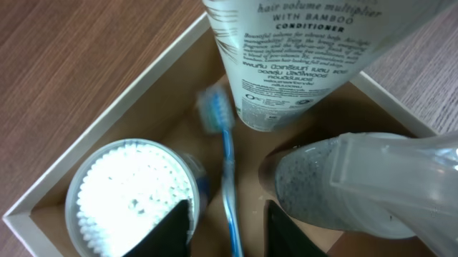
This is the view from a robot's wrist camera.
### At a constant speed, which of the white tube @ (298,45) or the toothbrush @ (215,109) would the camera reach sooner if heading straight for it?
the white tube

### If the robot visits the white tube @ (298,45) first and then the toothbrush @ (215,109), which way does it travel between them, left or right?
left

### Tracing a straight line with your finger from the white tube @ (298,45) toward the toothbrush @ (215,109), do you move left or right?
left

